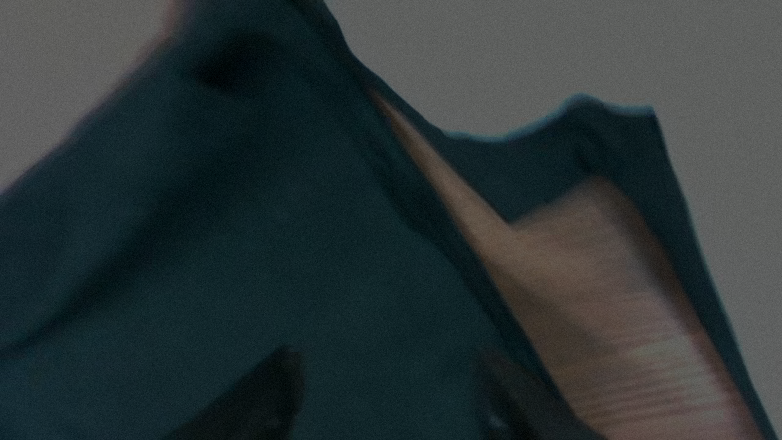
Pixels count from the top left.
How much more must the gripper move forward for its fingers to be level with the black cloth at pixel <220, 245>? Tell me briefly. Looks like 101mm.
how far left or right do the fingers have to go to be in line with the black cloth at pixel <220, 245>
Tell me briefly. 84mm to the left, approximately.
